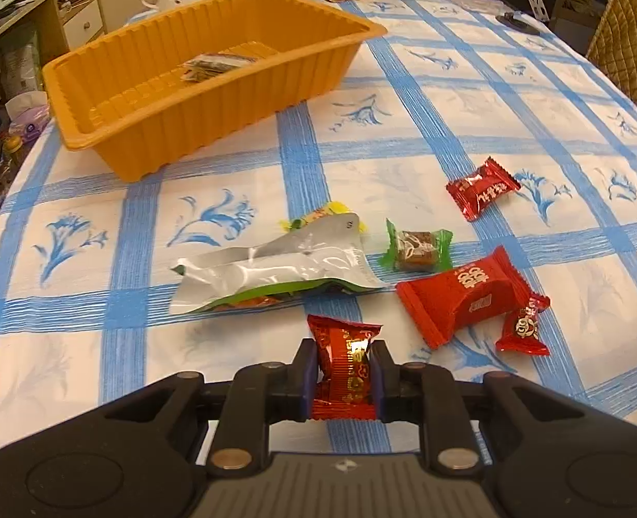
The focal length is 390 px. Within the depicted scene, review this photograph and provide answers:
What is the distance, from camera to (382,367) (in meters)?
0.11

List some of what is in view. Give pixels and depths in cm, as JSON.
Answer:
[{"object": "flat silver pouch", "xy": [273, 272], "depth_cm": 19.4}, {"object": "green-wrapped brown sweet", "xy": [415, 250], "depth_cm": 21.3}, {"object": "lone red packet", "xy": [483, 188], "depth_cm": 24.6}, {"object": "big red wrapped sweet", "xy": [459, 296], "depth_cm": 18.2}, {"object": "small dark packet", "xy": [215, 66], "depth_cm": 32.9}, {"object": "orange basket", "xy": [159, 132], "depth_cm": 23.9}]

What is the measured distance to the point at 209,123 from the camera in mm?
270

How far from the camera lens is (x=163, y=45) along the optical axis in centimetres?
35.0

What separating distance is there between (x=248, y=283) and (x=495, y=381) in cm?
13.2

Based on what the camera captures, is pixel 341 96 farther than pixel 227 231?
Yes

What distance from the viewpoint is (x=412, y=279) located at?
216 mm

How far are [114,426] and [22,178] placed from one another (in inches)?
13.20

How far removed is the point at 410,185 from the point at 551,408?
0.21 metres

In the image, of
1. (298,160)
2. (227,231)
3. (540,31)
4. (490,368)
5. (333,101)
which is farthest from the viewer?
(540,31)

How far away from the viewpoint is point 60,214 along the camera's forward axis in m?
0.25

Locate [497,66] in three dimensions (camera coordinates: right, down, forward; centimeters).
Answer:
(22.3, -24.5, 40.8)

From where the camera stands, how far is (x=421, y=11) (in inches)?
20.51

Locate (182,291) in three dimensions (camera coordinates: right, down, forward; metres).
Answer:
(-0.068, 0.016, 0.185)

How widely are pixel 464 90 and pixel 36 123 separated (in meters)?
1.03

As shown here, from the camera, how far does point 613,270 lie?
22.3cm

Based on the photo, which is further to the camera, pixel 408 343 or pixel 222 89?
pixel 222 89

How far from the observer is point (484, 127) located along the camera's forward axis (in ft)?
1.04
